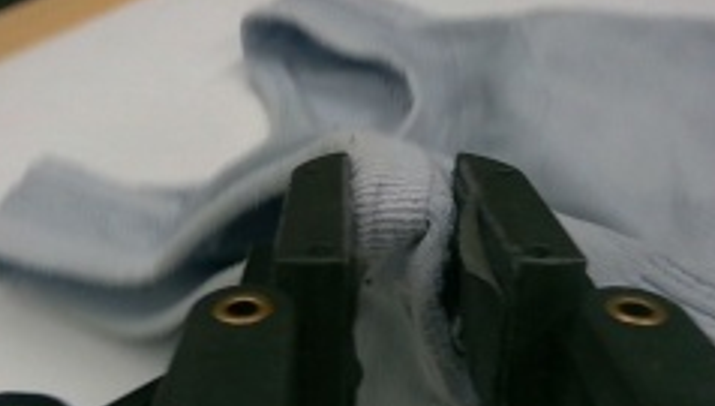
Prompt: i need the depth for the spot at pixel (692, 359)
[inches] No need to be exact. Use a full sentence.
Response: The camera sees the spot at pixel (692, 359) at a depth of 3 in.

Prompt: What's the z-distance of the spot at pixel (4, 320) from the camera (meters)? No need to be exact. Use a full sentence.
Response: From the lens, the spot at pixel (4, 320) is about 0.22 m away.

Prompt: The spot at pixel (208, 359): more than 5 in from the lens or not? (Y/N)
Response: N

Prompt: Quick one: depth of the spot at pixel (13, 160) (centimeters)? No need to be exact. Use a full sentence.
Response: The spot at pixel (13, 160) is at a depth of 29 cm.

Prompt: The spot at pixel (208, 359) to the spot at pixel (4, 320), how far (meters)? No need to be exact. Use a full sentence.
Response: As the crow flies, the spot at pixel (208, 359) to the spot at pixel (4, 320) is 0.19 m.

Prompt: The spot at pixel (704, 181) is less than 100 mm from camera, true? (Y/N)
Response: N

